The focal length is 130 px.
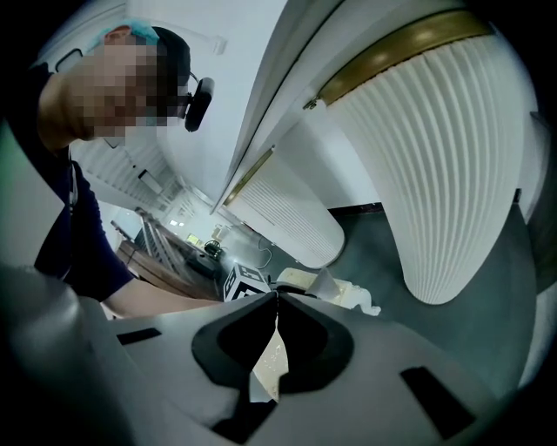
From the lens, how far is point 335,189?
2.610 ft

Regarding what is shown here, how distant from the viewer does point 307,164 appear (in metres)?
0.748

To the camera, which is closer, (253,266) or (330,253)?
(330,253)

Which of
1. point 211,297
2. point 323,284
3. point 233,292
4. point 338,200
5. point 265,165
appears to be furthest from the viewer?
point 211,297

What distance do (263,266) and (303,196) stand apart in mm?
1029

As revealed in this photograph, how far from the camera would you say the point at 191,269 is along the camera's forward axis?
1.752 m

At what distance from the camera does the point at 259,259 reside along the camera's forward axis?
1.553 metres

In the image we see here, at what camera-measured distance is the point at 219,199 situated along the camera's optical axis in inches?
18.28

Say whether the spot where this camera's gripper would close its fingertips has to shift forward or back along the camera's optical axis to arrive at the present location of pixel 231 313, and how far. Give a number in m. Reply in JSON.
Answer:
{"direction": "back", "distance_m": 0.041}

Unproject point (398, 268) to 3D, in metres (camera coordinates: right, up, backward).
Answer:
(0.556, -0.214, -0.476)

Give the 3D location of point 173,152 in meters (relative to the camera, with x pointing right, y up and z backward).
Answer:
(-1.448, 0.959, -1.369)

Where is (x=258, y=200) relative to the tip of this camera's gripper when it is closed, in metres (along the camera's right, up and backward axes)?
(-0.084, 0.150, -0.449)

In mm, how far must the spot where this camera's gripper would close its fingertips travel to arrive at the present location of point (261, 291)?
143

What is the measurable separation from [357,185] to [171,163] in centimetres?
261.6

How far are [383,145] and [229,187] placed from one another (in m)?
0.376

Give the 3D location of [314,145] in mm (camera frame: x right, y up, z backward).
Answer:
(181, 410, -616)

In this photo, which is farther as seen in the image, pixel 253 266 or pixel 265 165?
pixel 253 266

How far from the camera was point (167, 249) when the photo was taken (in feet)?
5.004

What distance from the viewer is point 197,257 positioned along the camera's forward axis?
6.624 ft

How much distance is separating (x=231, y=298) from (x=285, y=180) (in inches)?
20.03

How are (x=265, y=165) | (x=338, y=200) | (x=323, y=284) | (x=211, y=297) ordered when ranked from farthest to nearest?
(x=211, y=297) > (x=338, y=200) > (x=265, y=165) > (x=323, y=284)

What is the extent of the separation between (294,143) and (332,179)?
306mm

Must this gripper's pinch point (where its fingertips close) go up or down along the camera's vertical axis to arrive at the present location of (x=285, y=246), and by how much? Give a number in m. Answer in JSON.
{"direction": "down", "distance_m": 0.076}

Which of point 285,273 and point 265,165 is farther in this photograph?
point 265,165

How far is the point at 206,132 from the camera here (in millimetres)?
821

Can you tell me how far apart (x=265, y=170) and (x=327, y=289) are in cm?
48.8

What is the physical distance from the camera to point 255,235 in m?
2.059
